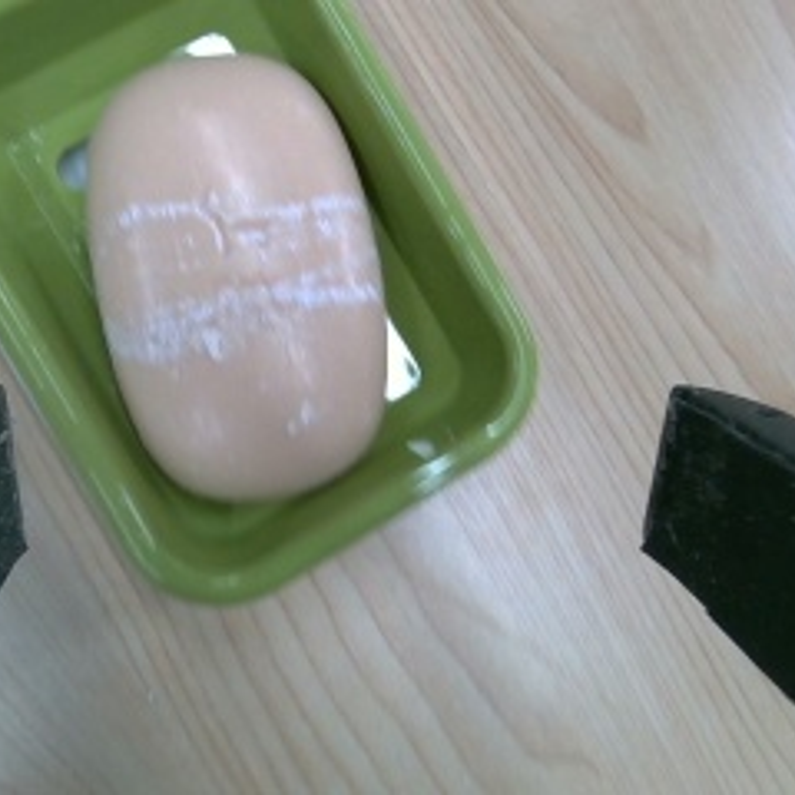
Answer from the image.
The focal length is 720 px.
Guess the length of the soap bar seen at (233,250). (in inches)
Around 3.3 in, longest side.
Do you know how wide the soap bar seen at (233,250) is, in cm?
It's about 5.1 cm across.
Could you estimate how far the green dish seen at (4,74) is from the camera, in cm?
That's 14.9 cm.
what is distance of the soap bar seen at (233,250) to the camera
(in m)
Depth: 0.126 m.
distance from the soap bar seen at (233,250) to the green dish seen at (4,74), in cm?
They're about 6.8 cm apart.
